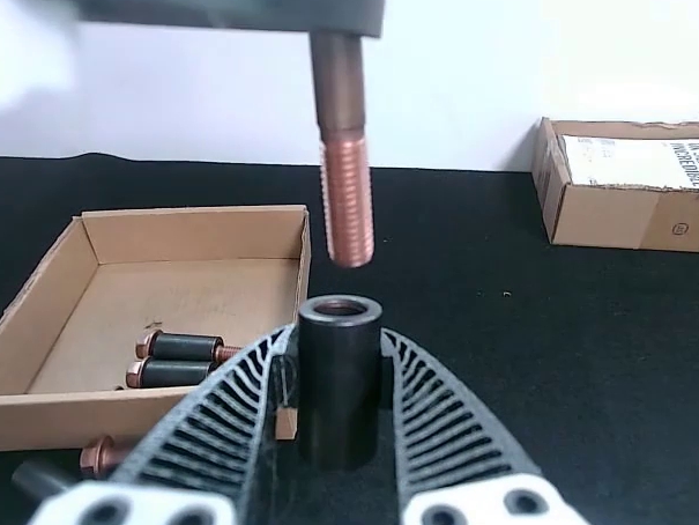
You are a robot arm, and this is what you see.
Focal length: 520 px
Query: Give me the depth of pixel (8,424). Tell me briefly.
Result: Depth: 10.1 inches.
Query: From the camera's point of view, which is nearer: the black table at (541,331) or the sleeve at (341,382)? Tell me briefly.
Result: Going with the sleeve.
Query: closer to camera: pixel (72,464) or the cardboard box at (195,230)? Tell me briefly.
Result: Pixel (72,464) is closer to the camera.
